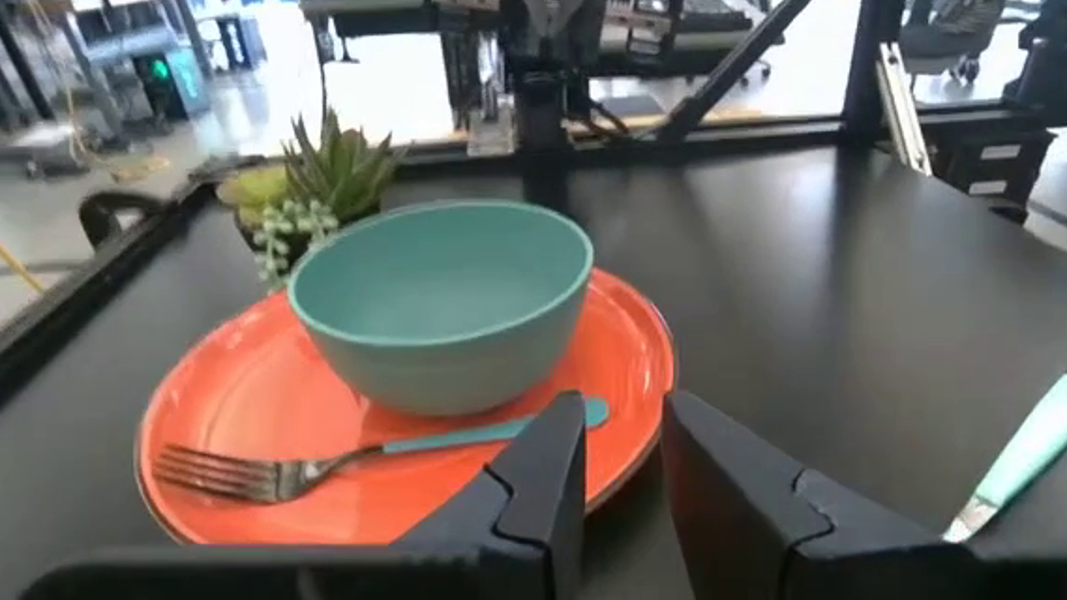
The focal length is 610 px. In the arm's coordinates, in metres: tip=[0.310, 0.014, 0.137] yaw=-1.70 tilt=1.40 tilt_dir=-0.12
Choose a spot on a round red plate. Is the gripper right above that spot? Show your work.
Round red plate: pixel (254, 402)
Where the gripper would land: below the picture
Error right in the picture ≈ -0.187 m
Error up in the picture ≈ 0.170 m
Picture right, in the arm's axes = (cos(yaw), sin(yaw)) = (cos(-1.70), sin(-1.70)) = (-0.129, -0.992)
Picture up, in the arm's axes = (-sin(yaw), cos(yaw)) = (0.992, -0.129)
Move = error right × picture right + error up × picture up = -0.187 × (-0.129, -0.992) + 0.170 × (0.992, -0.129) = (0.193, 0.164) m
Goal = tip + move = (0.310, 0.014) + (0.193, 0.164) = (0.503, 0.178) m
Distance to move = √(0.193² + 0.164²) = 0.253 m
Lined up (within 0.02 m)? 0.253 ≥ 0.02, so no
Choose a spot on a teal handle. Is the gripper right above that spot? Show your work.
Teal handle: pixel (1058, 417)
Where the gripper would land: below the picture
Error right in the picture ≈ 0.218 m
Error up in the picture ≈ 0.144 m
Picture right, in the arm's axes = (cos(yaw), sin(yaw)) = (cos(-1.70), sin(-1.70)) = (-0.129, -0.992)
Picture up, in the arm's axes = (-sin(yaw), cos(yaw)) = (0.992, -0.129)
Move = error right × picture right + error up × picture up = 0.218 × (-0.129, -0.992) + 0.144 × (0.992, -0.129) = (0.115, -0.235) m
Goal = tip + move = (0.310, 0.014) + (0.115, -0.235) = (0.425, -0.221) m
Distance to move = √(0.115² + (-0.235)²) = 0.262 m
Lined up (within 0.02 m)? 0.262 ≥ 0.02, so no
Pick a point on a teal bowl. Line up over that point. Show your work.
Teal bowl: pixel (437, 299)
Where the gripper would land: below the picture
Error right in the picture ≈ -0.097 m
Error up in the picture ≈ 0.237 m
Picture right, in the arm's axes = (cos(yaw), sin(yaw)) = (cos(-1.70), sin(-1.70)) = (-0.129, -0.992)
Picture up, in the arm's axes = (-sin(yaw), cos(yaw)) = (0.992, -0.129)
Move = error right × picture right + error up × picture up = -0.097 × (-0.129, -0.992) + 0.237 × (0.992, -0.129) = (0.248, 0.066) m
Goal = tip + move = (0.310, 0.014) + (0.248, 0.066) = (0.558, 0.080) m
Distance to move = √(0.248² + 0.066²) = 0.257 m
Lined up before the move (within 0.02 m)? 0.257 ≥ 0.02, so no
